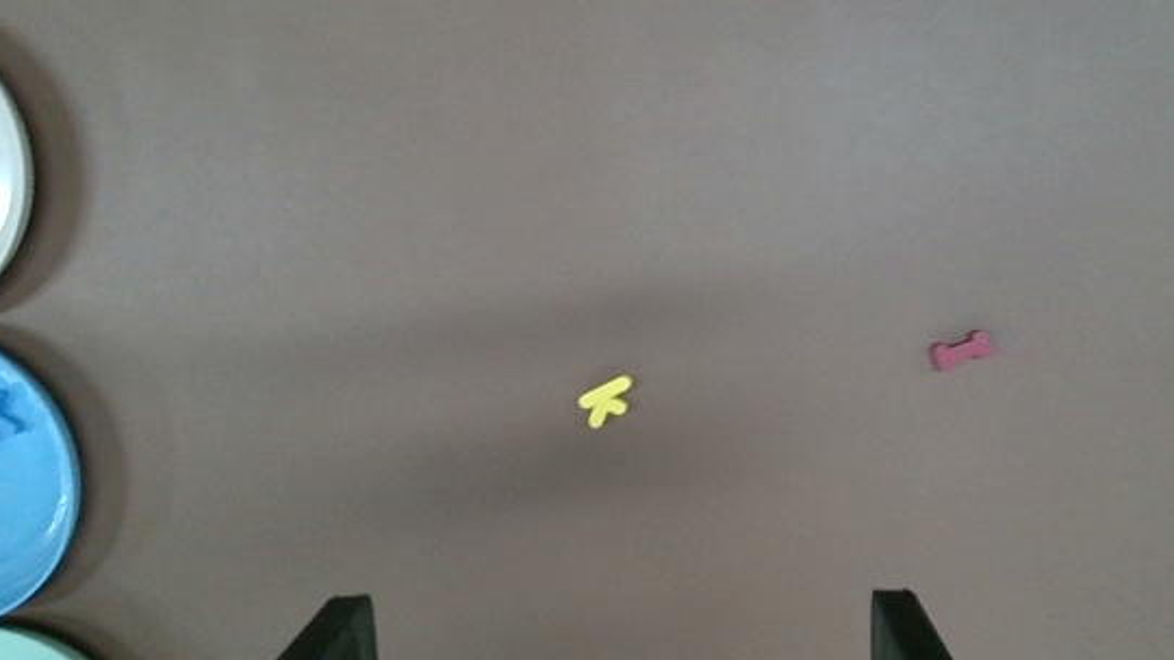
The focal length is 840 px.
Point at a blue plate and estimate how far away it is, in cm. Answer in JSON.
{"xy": [29, 446], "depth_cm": 54.3}
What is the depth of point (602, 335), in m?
0.509
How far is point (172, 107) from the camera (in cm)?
51.4
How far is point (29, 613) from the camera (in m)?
0.565
